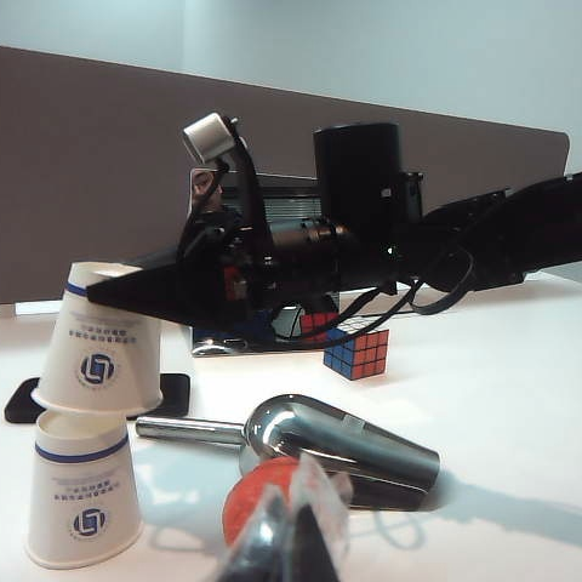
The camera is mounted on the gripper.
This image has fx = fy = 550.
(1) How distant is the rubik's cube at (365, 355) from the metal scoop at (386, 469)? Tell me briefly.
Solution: Close to 0.232 m.
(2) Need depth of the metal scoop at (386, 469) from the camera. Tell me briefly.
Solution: Its depth is about 0.440 m.
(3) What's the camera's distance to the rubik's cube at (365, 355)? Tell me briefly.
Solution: Close to 0.662 m.
